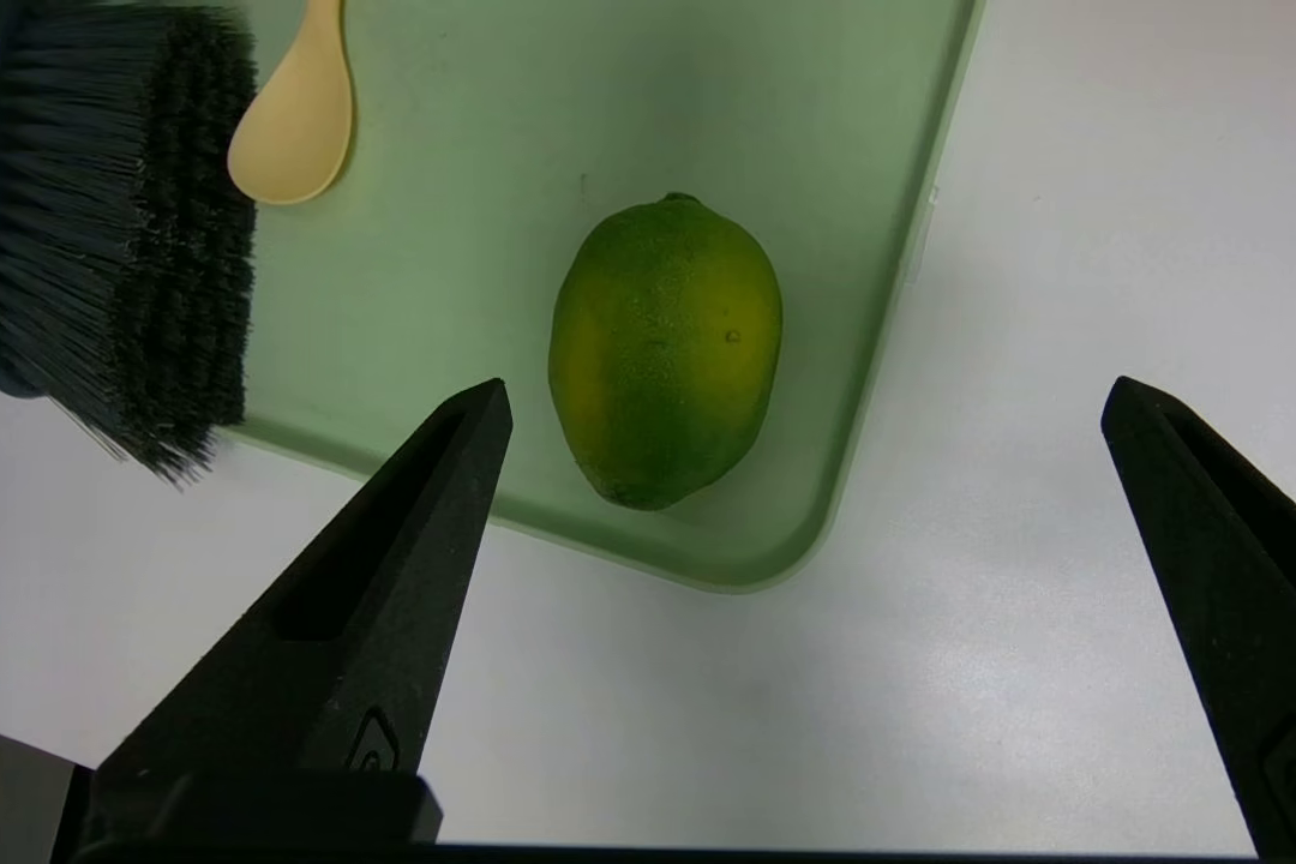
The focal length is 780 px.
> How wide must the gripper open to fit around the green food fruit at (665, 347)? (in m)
0.058 m
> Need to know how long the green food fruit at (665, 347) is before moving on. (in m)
0.083 m
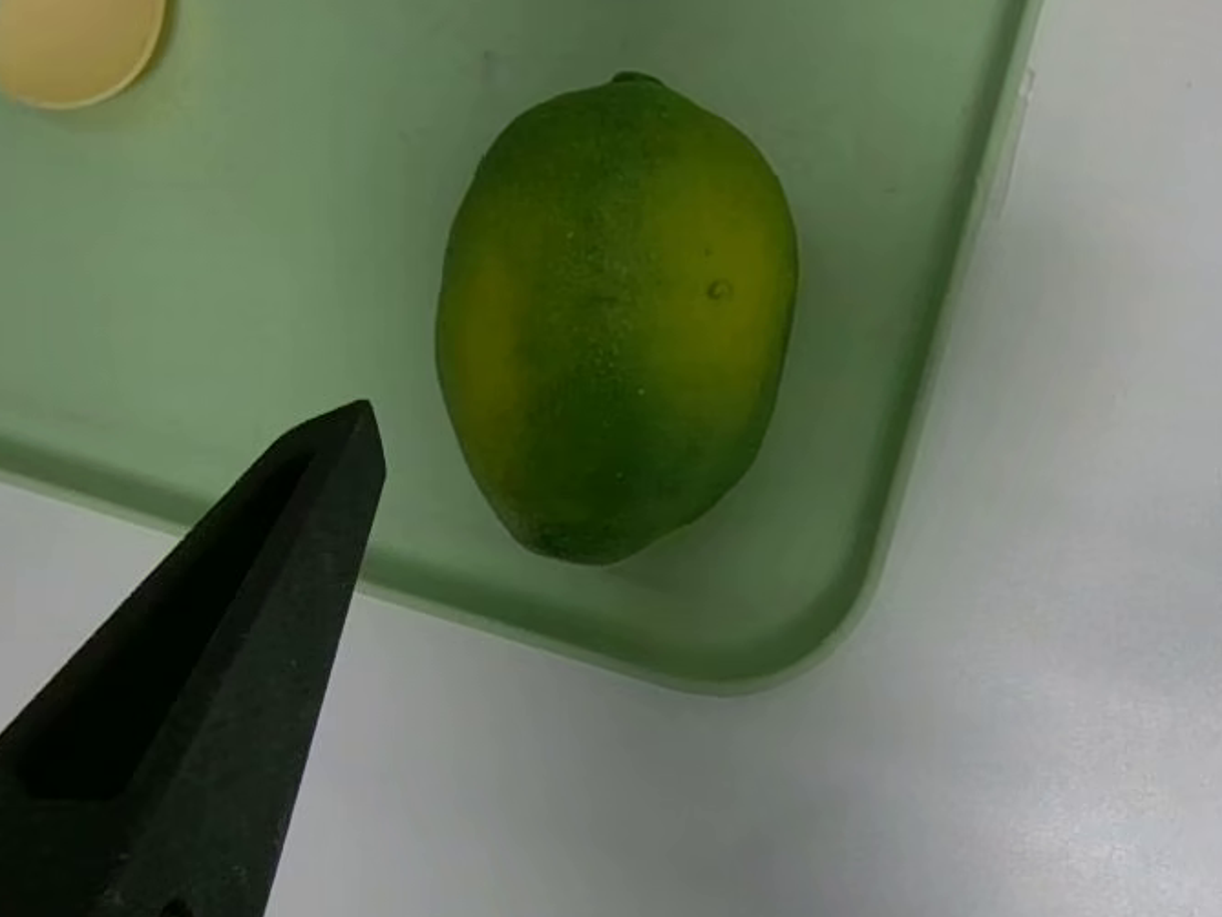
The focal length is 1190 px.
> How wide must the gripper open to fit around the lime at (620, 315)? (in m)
0.058 m
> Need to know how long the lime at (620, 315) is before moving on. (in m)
0.082 m
